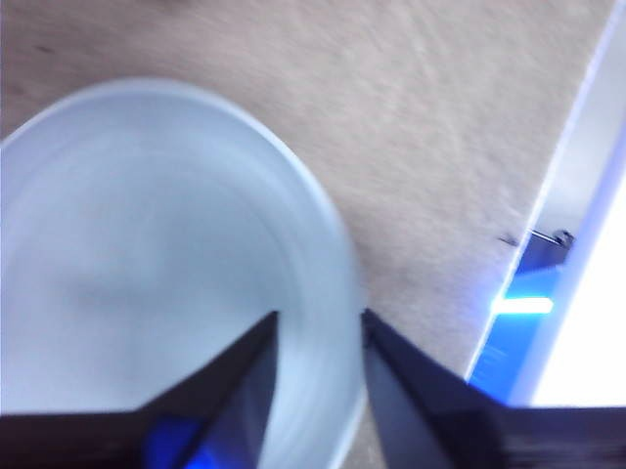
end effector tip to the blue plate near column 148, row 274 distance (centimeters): 12
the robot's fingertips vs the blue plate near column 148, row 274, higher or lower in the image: lower
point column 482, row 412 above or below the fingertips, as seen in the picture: below
